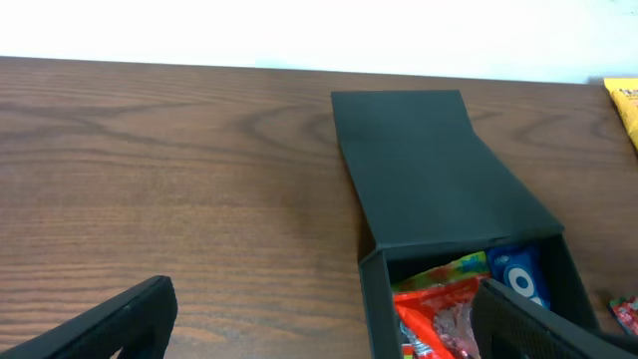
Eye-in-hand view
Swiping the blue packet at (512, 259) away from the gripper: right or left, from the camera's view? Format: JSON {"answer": "right"}
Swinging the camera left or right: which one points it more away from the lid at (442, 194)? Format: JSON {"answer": "left"}
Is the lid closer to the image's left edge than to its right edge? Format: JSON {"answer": "no"}
